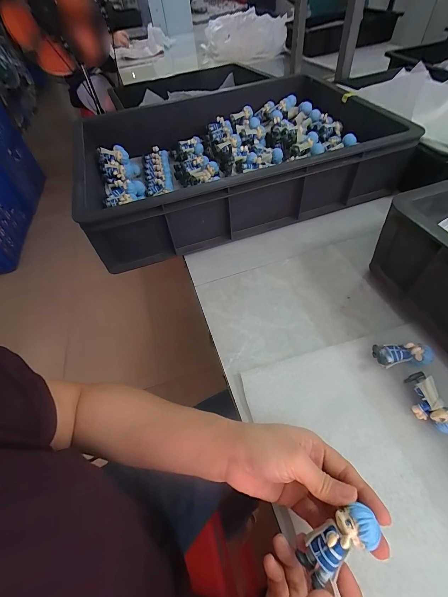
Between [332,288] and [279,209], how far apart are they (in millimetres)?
176

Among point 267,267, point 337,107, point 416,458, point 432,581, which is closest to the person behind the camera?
point 432,581

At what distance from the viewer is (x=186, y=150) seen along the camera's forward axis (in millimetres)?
630

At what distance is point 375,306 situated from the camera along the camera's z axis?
0.392 metres

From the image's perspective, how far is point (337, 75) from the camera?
770 mm

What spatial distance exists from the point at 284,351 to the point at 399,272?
194mm

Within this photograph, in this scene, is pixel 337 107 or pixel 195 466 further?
pixel 337 107

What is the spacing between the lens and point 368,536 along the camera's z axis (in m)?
0.183

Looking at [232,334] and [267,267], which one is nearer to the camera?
[232,334]

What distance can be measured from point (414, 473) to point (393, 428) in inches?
1.63

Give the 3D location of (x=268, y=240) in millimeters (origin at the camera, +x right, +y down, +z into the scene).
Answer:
(81, -107, 492)

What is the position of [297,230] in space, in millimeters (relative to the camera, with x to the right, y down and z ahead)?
(141, -129, 507)

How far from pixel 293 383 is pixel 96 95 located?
1933mm

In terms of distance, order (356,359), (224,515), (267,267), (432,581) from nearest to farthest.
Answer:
(432,581) → (356,359) → (267,267) → (224,515)

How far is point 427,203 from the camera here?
1.141ft

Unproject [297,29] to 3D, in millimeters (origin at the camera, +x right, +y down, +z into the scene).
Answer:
(256, -943, 933)

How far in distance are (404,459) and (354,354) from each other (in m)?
0.119

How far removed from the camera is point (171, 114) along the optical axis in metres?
0.631

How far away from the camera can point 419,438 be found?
28.2 cm

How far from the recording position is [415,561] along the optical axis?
23.0 centimetres

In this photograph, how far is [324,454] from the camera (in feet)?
0.761

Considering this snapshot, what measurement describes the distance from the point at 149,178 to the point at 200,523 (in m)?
0.690
